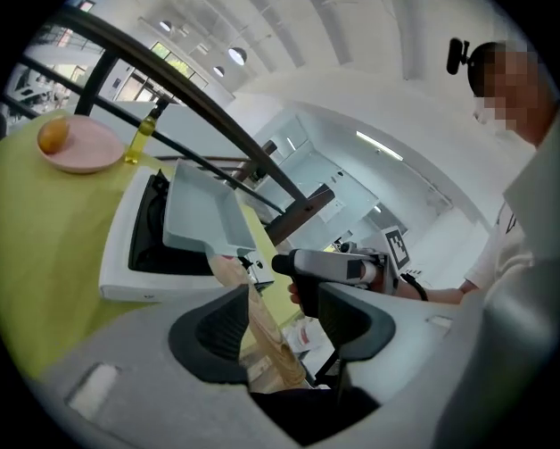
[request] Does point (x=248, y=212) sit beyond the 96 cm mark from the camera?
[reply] nope
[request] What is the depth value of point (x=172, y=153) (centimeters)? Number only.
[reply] 137.8
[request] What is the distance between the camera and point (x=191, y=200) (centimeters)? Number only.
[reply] 24.2
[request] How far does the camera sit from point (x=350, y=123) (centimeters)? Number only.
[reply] 142.0
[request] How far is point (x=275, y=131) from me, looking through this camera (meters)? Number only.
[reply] 2.903
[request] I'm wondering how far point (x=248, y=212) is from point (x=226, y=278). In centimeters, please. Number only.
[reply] 59.5
